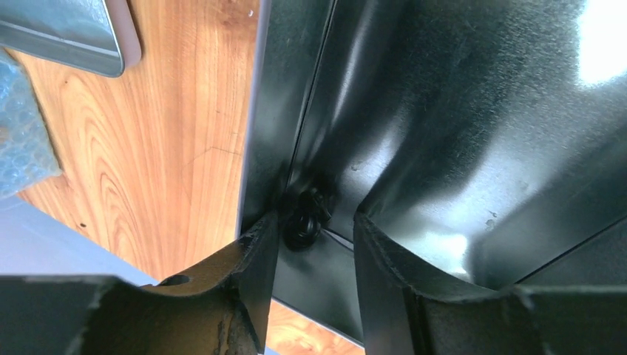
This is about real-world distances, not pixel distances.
Based on this photo, what's the distance between the spot at pixel (520, 279) and the spot at pixel (165, 83)? Reply in plain English.
Answer:
Going straight from the spot at pixel (520, 279) to the spot at pixel (165, 83) covers 18.4 centimetres.
Checking: how far is the spot at pixel (40, 231) from the spot at pixel (490, 86)? Reply in plain English.
Answer:
Taking depth into account, the spot at pixel (40, 231) and the spot at pixel (490, 86) are 47.3 centimetres apart.
Say the depth of the spot at pixel (52, 98). Reply in plain English.
Answer:
From where the picture was taken, the spot at pixel (52, 98) is about 19.8 centimetres away.
the spot at pixel (143, 138) further from lens than the spot at pixel (520, 279)
Write 1 for yes and 0 for no.
Answer:
1
